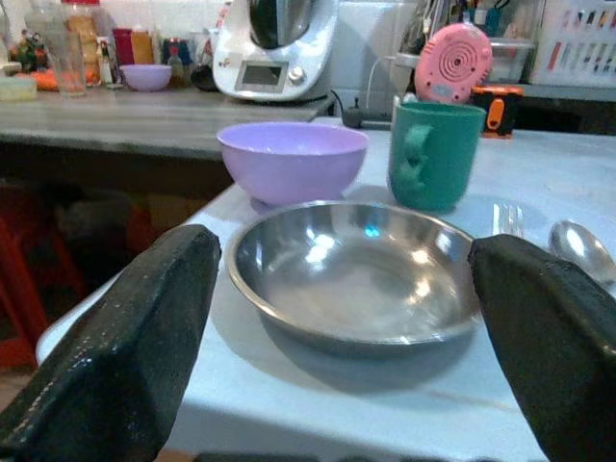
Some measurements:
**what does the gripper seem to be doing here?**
reaching for or handling the metal dish

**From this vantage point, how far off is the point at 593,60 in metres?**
0.729 meters

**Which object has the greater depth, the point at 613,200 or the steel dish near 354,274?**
the point at 613,200

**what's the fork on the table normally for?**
picking up food to eat

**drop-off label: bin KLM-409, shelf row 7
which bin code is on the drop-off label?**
The bin code is KLM-409.

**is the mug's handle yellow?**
no, it's green like the mug

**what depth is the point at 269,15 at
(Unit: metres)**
0.890 meters

